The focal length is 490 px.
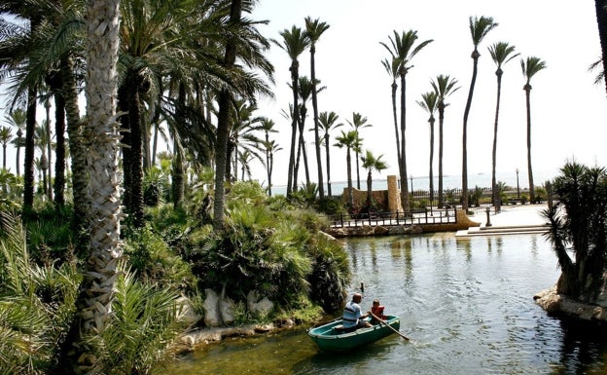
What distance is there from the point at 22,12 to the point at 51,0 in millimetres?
1368

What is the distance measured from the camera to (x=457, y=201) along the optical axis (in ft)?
172

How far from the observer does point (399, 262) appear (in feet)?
76.2

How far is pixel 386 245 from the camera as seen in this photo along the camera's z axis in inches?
1139

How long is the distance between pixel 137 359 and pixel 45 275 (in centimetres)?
217

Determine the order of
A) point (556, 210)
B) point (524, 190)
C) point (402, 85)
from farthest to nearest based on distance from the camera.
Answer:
point (524, 190), point (402, 85), point (556, 210)

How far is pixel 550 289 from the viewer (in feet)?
50.5

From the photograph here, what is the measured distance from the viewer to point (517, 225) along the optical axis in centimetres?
3080

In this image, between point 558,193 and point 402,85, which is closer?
point 558,193

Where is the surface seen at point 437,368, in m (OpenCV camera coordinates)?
(2.85, 3.85, 10.53)

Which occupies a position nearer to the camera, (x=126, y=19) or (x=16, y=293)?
(x=16, y=293)

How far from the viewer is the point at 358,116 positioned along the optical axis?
55031 millimetres

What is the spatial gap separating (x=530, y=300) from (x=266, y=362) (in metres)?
9.05

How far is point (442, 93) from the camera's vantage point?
49594 millimetres

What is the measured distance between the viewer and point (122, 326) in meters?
6.78

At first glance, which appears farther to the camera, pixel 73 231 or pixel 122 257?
pixel 73 231

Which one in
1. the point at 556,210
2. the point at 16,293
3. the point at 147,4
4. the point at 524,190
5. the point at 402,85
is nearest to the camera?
the point at 16,293

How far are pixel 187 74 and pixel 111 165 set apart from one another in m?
7.67

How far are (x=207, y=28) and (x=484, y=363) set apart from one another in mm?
12134

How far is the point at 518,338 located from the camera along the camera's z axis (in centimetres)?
1209

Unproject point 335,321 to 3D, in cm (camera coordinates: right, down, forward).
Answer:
(79, 337, 1241)

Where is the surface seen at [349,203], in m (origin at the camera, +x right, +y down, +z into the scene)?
(4.06, 1.37, 43.50)

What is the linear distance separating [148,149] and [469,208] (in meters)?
30.6
